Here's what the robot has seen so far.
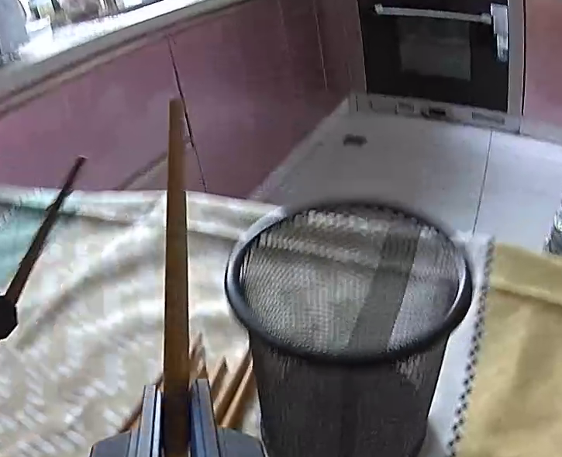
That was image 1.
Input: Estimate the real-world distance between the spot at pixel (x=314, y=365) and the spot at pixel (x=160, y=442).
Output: 5.6 cm
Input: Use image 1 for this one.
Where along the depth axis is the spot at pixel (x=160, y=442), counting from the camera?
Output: 9.4 cm
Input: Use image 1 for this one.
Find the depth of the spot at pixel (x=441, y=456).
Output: 19.6 cm
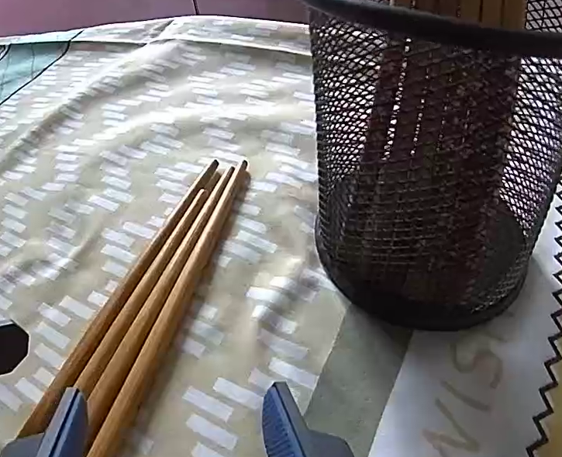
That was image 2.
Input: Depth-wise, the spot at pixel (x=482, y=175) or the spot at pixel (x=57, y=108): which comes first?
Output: The spot at pixel (x=482, y=175)
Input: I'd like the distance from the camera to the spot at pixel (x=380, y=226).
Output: 13.1 cm
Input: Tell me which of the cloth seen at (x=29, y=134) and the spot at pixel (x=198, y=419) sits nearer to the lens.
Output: The spot at pixel (x=198, y=419)
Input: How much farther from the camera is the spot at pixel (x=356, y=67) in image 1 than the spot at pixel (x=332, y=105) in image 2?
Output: 225.2 cm
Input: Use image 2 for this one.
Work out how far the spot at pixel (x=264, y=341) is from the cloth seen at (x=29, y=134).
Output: 19.2 cm
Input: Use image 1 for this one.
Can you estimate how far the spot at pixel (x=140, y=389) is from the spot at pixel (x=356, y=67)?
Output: 237.2 cm
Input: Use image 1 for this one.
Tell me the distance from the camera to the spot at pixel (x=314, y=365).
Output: 13.7 cm
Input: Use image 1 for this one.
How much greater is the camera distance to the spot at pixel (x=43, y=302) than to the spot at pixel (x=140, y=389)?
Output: 6.7 cm
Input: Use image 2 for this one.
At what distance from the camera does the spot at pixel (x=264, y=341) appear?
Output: 14.5 cm
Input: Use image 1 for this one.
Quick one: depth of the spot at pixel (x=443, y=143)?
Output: 211.4 cm
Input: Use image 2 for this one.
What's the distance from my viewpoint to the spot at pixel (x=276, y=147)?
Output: 21.6 cm
